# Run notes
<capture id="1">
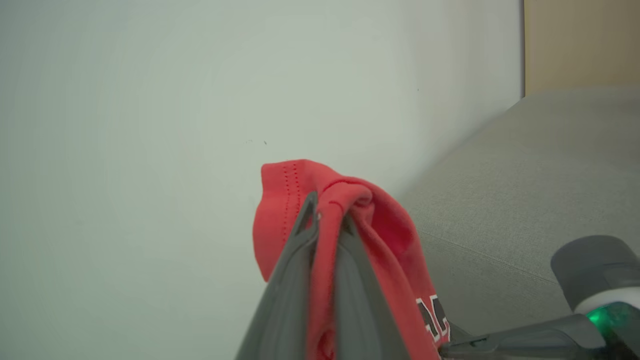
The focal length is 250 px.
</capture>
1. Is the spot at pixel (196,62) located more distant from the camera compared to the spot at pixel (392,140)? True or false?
False.
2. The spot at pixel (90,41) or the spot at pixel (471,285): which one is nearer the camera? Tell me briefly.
The spot at pixel (90,41).
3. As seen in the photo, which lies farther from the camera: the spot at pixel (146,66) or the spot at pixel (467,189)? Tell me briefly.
The spot at pixel (467,189), I'd say.
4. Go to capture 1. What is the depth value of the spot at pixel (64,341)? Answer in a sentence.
It's 40.5 cm away.
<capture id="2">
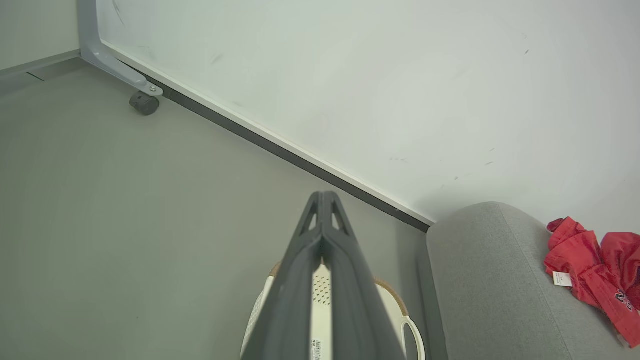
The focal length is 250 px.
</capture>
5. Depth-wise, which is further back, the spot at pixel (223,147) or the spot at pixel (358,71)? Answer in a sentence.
I think the spot at pixel (223,147).
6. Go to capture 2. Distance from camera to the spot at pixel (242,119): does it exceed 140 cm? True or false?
False.
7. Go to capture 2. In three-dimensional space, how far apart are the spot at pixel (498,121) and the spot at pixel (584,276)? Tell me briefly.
Around 39.8 cm, point to point.
